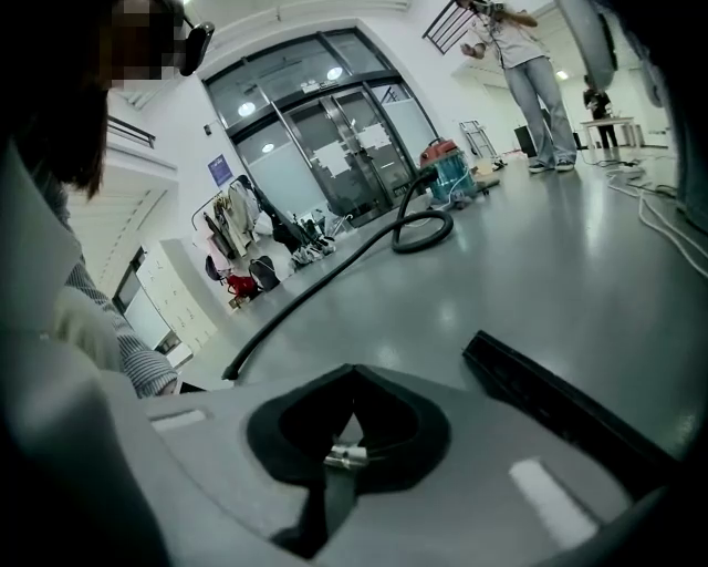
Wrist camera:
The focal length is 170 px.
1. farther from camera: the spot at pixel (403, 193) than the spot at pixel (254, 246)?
Yes.
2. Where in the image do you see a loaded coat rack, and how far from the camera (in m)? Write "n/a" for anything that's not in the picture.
(230, 232), 1.64 m
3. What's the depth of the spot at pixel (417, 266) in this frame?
0.53 m.
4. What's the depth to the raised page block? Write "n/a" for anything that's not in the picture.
n/a
